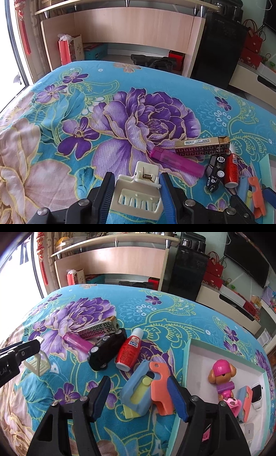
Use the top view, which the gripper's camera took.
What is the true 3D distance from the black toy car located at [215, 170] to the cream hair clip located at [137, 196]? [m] Roughly 0.109 m
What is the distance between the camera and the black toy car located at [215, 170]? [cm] Roughly 14.8 cm
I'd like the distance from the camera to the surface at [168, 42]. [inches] Roughly 47.6 in
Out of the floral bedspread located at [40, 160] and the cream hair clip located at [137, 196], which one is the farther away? The floral bedspread
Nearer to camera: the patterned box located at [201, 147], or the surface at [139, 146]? The patterned box located at [201, 147]
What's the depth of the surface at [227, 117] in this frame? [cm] Roughly 25.9 cm
